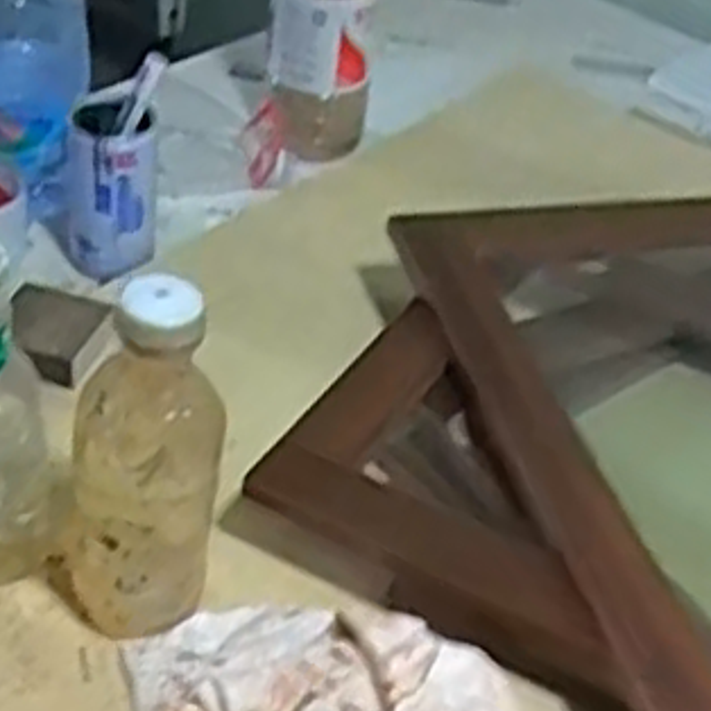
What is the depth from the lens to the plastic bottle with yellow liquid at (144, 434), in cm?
66.3
